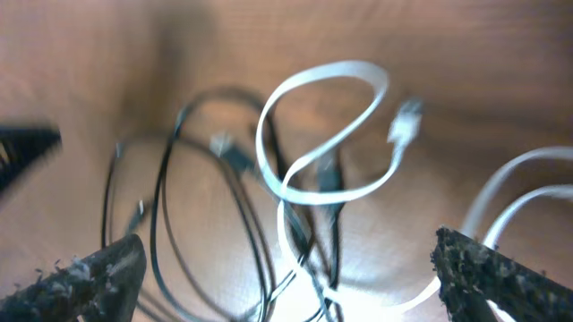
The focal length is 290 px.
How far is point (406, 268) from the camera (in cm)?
17.4
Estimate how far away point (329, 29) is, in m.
0.213
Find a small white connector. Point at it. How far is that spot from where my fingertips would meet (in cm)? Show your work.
Where the fingertips would meet: at (283, 266), depth ≈ 9.5 cm
Small white connector: at (405, 126), depth ≈ 18.4 cm
Forward = object depth - fingertip depth = 18.4 - 9.5 = 8.9 cm
Right of the fingertips ≈ 7.7 cm
Down from the fingertips ≈ -5.6 cm
Straight-line distance = √(forward² + right² + down²) = √(8.9² + 7.7² + (-5.6)²) = 13.0 cm
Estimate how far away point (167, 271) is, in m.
0.245
